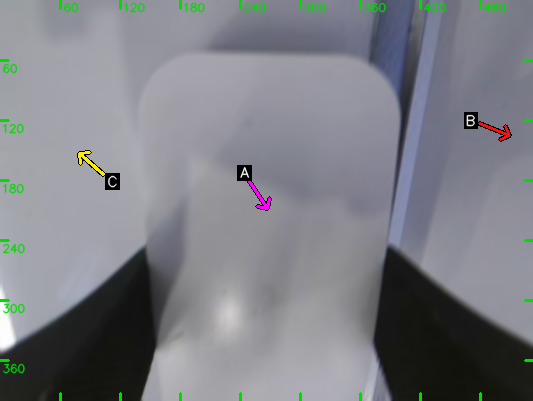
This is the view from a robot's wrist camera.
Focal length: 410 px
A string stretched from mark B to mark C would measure 0.133 m.
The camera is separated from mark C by 0.119 m.
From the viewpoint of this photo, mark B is 0.132 m away.
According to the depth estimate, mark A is 0.103 m from the camera.
